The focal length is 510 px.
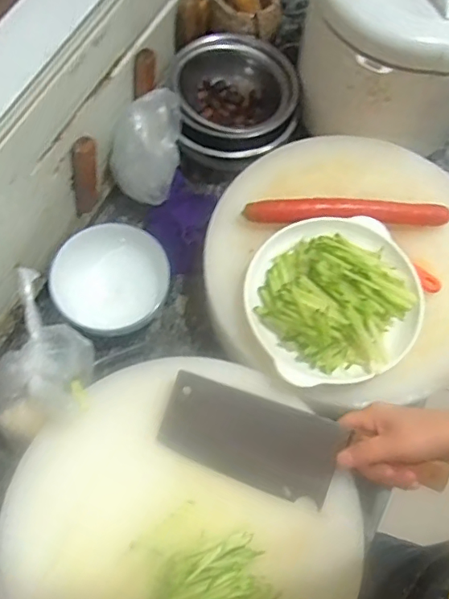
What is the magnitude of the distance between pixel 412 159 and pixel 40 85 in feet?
1.54

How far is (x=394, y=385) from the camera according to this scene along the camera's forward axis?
0.58 meters

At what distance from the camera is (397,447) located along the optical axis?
0.48 meters

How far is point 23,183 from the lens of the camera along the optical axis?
2.018 ft

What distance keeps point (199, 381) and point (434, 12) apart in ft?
1.62

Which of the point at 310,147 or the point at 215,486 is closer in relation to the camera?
the point at 215,486

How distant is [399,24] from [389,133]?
14.2cm

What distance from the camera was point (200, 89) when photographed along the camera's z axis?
31.75 inches

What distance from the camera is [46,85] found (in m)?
0.58

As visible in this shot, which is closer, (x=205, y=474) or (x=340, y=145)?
(x=205, y=474)

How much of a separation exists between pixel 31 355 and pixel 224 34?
0.55 m

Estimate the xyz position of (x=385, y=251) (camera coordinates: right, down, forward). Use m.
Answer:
(0.195, -0.057, 0.612)

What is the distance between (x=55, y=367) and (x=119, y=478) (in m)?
0.14

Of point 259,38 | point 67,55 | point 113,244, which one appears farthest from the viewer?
point 259,38

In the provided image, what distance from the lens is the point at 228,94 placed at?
2.648 ft

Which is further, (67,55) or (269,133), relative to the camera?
(269,133)

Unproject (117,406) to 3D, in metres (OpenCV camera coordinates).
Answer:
(-0.116, 0.116, 0.545)

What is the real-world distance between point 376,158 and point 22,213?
0.46 metres

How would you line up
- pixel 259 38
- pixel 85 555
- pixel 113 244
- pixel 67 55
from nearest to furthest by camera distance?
pixel 85 555
pixel 67 55
pixel 113 244
pixel 259 38

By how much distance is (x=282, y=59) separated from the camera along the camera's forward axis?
78.4 centimetres

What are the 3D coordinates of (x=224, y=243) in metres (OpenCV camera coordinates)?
(0.000, -0.069, 0.644)

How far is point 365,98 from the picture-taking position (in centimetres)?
66.9

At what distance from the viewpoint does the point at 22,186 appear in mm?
614
